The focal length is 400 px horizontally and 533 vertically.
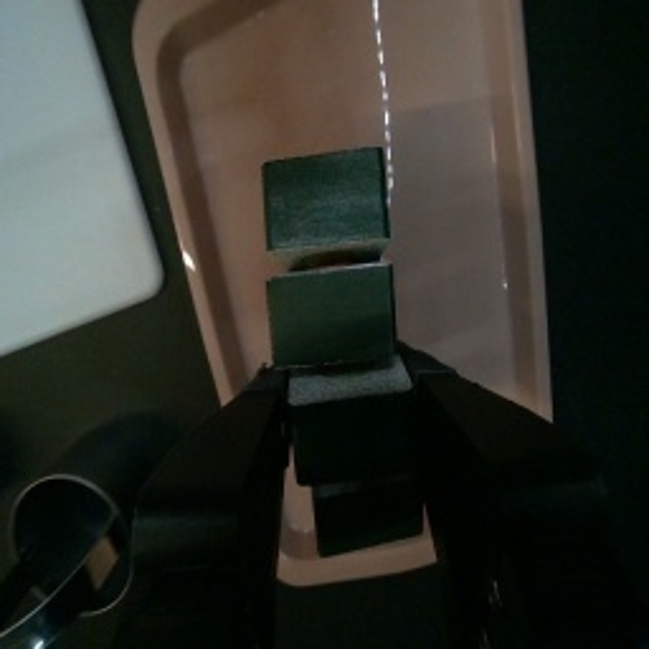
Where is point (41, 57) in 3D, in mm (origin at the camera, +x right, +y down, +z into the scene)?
(-124, -87, 170)

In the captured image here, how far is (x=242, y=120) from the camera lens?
6.89 inches

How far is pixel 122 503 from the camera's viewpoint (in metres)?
0.18

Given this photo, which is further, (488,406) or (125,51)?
(125,51)

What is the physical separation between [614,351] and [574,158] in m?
0.08

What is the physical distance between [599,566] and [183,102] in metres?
0.19

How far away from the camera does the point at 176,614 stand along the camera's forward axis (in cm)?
6.6

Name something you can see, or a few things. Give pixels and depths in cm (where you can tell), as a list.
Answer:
- pink tray (482, 254): 18.6 cm
- dark green sushi roll (348, 411)

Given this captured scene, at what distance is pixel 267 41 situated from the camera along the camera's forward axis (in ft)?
0.55

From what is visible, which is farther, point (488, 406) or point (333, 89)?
point (333, 89)

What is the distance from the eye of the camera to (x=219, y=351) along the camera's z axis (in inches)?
7.41

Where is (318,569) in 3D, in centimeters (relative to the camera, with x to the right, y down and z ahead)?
(-0.5, 9.7, 21.0)

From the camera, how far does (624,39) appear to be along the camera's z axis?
0.17 m

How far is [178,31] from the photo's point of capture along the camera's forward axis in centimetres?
16.5

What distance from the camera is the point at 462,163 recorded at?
6.99 inches

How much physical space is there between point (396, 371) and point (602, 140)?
142mm

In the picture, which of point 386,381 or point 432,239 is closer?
point 386,381

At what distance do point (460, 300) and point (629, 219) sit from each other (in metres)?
0.08
